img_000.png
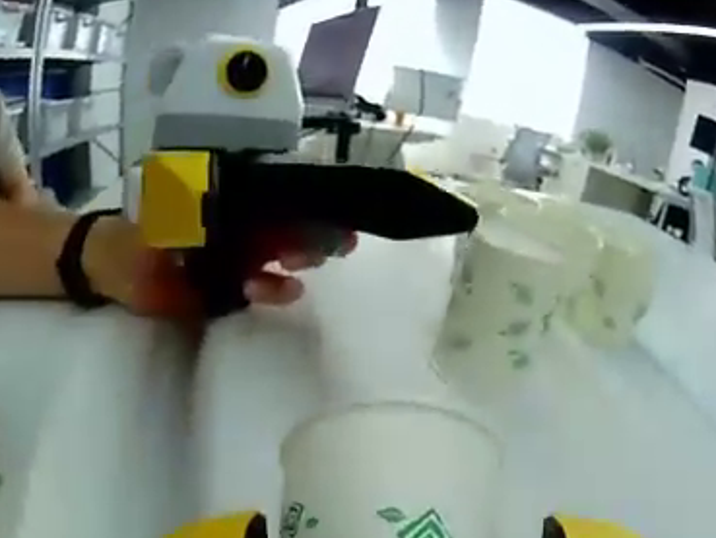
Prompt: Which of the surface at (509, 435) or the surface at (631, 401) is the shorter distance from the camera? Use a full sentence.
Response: For the surface at (509, 435) versus the surface at (631, 401), closer to the camera is the surface at (509, 435).

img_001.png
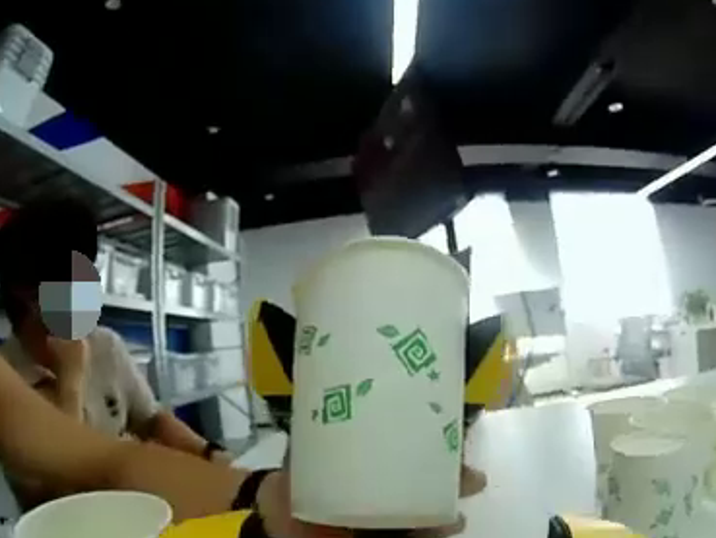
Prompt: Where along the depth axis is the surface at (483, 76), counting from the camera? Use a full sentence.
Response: The z-distance from the camera to the surface at (483, 76) is 2994mm.

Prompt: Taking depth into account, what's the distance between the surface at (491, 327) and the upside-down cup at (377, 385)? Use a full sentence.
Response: Measured point to point, the surface at (491, 327) and the upside-down cup at (377, 385) are 61mm apart.

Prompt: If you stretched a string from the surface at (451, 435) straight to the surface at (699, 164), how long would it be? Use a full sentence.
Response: Measured in 3D, the distance from the surface at (451, 435) to the surface at (699, 164) is 5605mm.

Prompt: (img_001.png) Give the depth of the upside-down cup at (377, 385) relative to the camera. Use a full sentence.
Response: The camera sees the upside-down cup at (377, 385) at a depth of 124mm.

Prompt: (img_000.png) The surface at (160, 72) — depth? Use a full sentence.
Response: The distance between the lens and the surface at (160, 72) is 187mm.

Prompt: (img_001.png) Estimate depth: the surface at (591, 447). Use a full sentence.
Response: The distance from the camera to the surface at (591, 447) is 427mm.

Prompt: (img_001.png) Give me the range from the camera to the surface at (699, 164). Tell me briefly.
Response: The surface at (699, 164) is at a depth of 3670mm.

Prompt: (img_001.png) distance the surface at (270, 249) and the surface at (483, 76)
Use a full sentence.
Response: The distance from the surface at (270, 249) to the surface at (483, 76) is 3267mm.

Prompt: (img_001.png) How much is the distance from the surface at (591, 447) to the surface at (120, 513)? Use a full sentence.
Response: The Euclidean distance from the surface at (591, 447) to the surface at (120, 513) measures 513mm.

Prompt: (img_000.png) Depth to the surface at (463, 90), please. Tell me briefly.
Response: Measured from the camera, the surface at (463, 90) is 4318mm away.

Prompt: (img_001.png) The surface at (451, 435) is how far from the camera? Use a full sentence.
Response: Seen from the camera, the surface at (451, 435) lies at a depth of 125mm.

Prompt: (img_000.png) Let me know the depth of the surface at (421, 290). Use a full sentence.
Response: The surface at (421, 290) has a depth from the camera of 337mm.

